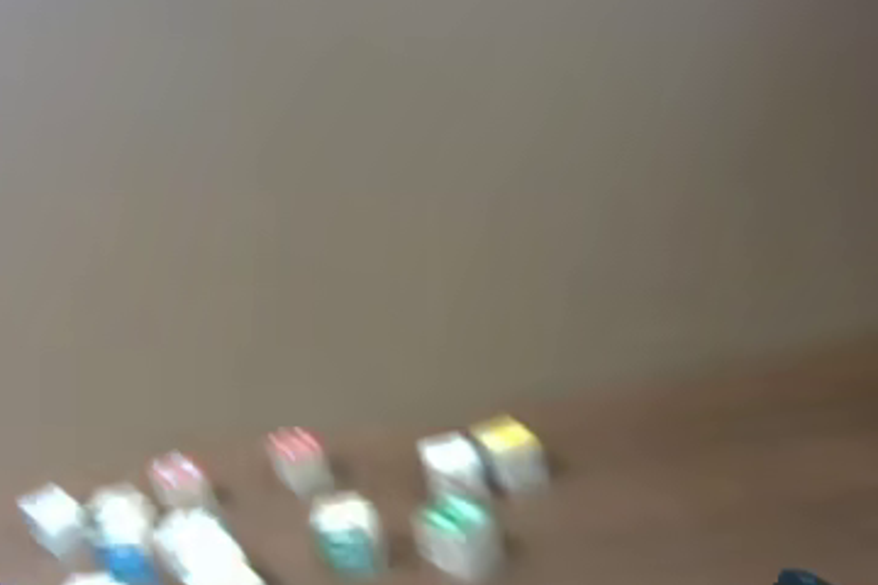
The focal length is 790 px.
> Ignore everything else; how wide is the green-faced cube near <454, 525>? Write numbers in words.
Five centimetres
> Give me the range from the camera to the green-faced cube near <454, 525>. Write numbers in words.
Forty-four centimetres
